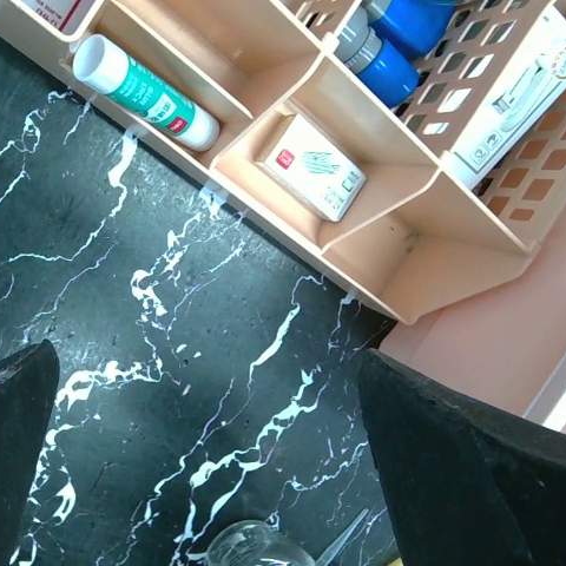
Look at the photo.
Operator: What's the approach distance from the fingertips to the peach file holder at (x=427, y=247)?
Robot: Roughly 157 mm.
Operator: Figure out whether the peach file holder at (x=427, y=247) lies left or right of the hand.
Robot: I'm going with right.
